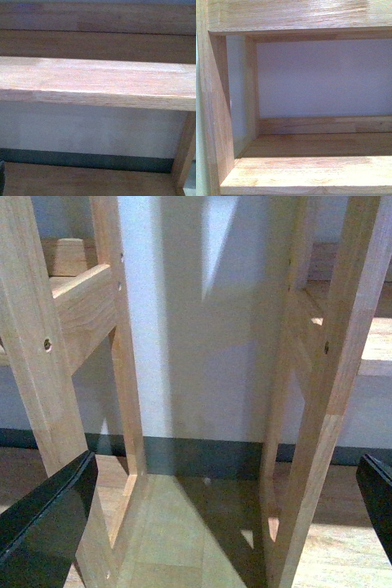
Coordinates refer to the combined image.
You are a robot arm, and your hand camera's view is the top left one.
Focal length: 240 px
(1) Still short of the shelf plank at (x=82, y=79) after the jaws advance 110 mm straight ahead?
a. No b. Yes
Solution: b. Yes
